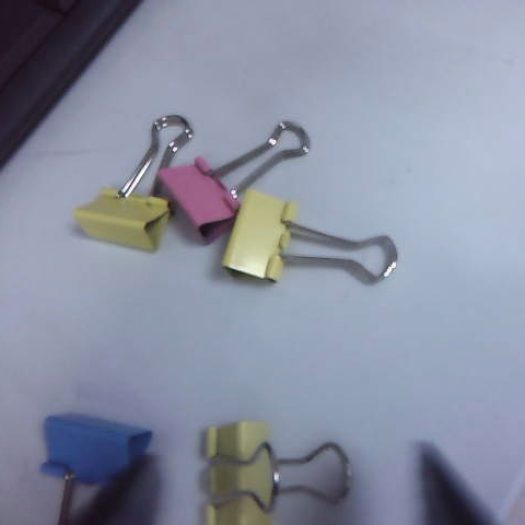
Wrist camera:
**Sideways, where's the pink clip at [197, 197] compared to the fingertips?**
Left by 3.3 cm.

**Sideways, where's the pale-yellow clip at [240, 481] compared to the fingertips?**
Left by 1.5 cm.

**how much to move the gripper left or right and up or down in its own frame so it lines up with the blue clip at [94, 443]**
Left by 5.4 cm, then down by 2.5 cm.

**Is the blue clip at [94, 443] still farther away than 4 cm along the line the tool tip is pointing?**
No.

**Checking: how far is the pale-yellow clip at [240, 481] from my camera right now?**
12.4 cm.

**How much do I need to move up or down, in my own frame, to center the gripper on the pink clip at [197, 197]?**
Up by 2.4 cm.

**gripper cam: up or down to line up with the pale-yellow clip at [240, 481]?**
Down.

